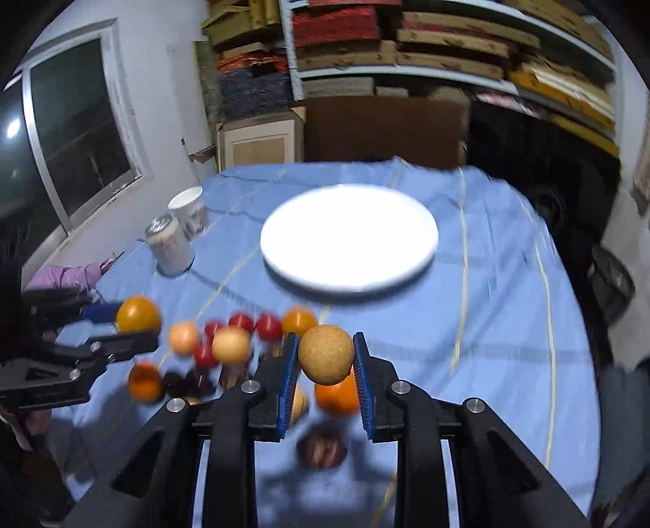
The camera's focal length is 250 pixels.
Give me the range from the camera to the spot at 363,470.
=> 16.2 cm.
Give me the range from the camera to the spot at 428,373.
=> 21.1 cm.
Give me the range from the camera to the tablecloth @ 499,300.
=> 24.9 cm.
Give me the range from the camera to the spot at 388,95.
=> 101.6 cm.
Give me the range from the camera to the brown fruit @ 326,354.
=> 10.1 cm.
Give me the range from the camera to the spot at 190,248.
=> 38.0 cm.
